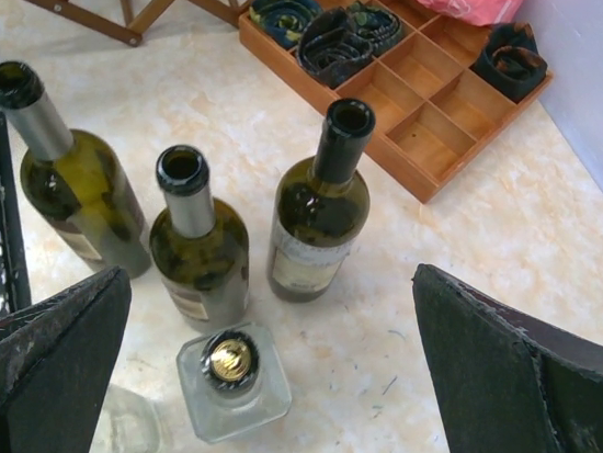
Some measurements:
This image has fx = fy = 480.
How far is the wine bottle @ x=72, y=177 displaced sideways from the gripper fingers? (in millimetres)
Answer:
Left 149 millimetres.
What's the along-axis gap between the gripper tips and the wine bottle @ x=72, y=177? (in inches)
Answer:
6.3 inches.
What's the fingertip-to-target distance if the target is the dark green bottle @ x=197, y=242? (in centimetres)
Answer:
17.7 centimetres.
